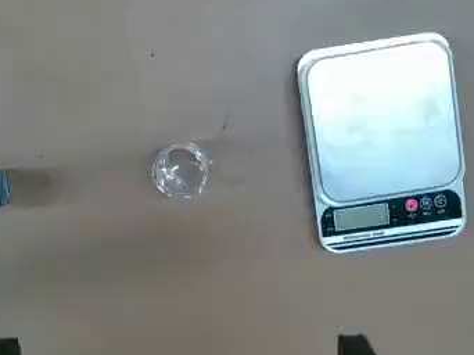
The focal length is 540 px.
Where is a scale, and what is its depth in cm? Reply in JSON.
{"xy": [380, 103], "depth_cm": 50.4}
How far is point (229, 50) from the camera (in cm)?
53.5
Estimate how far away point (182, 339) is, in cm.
57.1
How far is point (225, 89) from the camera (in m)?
0.54
